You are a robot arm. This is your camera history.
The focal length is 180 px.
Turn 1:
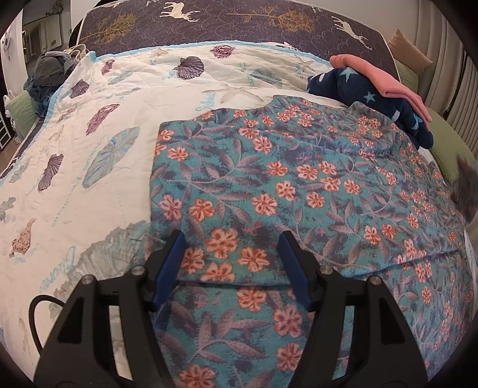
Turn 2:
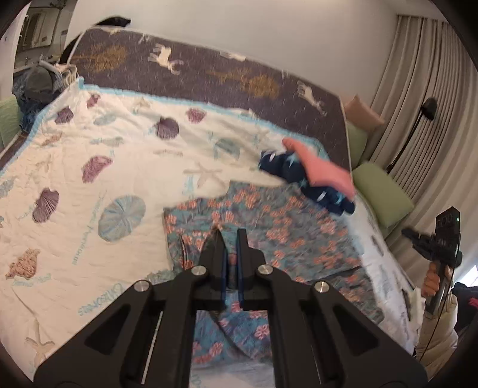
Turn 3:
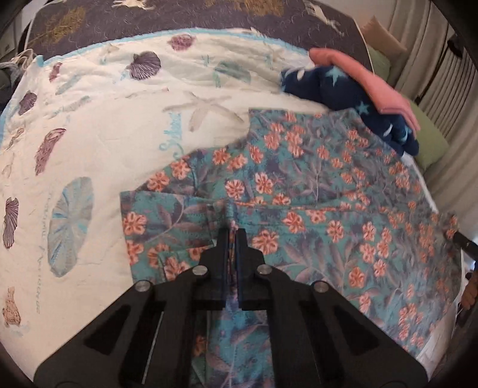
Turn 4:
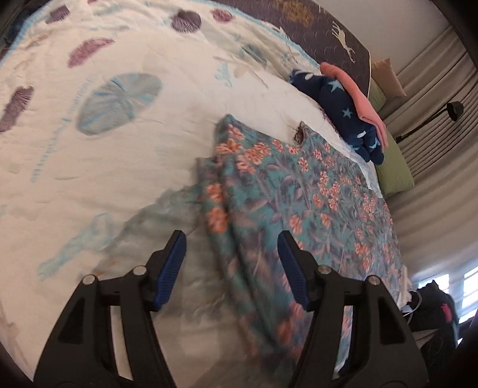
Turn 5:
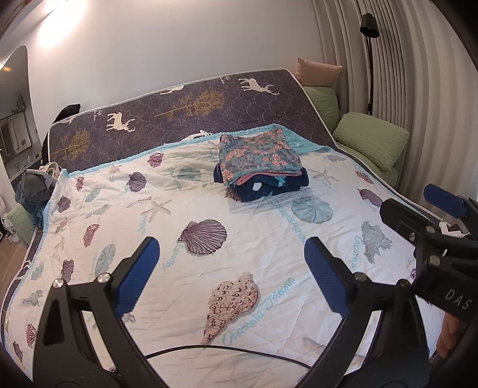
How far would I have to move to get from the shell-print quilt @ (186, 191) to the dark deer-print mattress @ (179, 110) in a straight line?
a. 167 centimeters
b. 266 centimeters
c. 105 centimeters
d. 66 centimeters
d. 66 centimeters
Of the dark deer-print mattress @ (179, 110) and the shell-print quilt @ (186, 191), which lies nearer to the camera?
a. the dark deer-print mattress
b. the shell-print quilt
b. the shell-print quilt
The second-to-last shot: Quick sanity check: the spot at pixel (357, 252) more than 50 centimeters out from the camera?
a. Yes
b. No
b. No
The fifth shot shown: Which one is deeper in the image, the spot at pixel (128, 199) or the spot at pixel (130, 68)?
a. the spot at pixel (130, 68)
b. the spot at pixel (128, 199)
a. the spot at pixel (130, 68)
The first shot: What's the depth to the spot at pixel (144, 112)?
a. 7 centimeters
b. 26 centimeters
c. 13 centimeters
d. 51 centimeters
b. 26 centimeters
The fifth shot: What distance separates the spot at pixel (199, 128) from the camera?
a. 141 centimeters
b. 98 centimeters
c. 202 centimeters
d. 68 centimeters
b. 98 centimeters
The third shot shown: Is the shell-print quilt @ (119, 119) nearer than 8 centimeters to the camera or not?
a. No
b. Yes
a. No
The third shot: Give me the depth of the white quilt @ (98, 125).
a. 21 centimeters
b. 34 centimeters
a. 21 centimeters
